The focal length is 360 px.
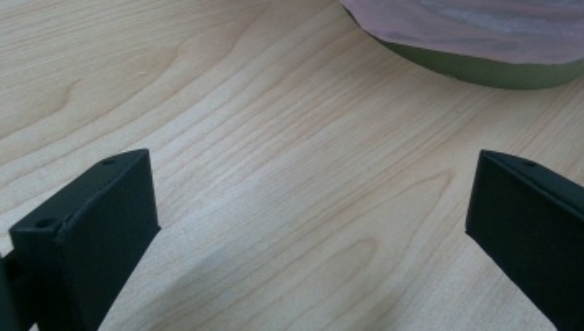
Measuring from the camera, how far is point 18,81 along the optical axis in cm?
15.1

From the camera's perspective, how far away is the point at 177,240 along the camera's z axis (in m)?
0.119

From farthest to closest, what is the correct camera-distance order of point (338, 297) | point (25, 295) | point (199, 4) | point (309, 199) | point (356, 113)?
point (199, 4), point (356, 113), point (309, 199), point (338, 297), point (25, 295)

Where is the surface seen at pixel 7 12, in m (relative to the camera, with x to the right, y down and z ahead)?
(-0.147, -0.079, 0.177)

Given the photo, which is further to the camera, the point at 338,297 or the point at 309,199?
the point at 309,199

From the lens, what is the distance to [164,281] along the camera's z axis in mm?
111

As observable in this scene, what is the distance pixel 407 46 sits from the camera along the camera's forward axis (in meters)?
0.190

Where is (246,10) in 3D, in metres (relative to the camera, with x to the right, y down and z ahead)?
(-0.026, -0.090, 0.204)

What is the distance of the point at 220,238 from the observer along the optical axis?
121 millimetres

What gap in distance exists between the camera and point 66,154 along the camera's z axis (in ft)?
0.434

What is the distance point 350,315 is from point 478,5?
15.6cm

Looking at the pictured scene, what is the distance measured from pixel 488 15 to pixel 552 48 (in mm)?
35

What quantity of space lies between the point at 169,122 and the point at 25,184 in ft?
0.183

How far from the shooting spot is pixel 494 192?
8.7 centimetres

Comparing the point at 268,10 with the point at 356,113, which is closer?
the point at 356,113

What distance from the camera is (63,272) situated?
0.061 metres

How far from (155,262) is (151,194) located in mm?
32

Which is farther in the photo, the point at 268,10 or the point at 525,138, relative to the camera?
the point at 268,10

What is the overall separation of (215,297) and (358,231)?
54 millimetres

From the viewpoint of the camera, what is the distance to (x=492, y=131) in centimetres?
17.0

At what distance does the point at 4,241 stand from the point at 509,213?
5.72 inches

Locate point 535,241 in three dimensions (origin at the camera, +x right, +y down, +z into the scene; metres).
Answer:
(0.051, 0.016, 0.075)

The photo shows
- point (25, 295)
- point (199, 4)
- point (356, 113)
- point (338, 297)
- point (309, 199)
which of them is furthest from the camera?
point (199, 4)
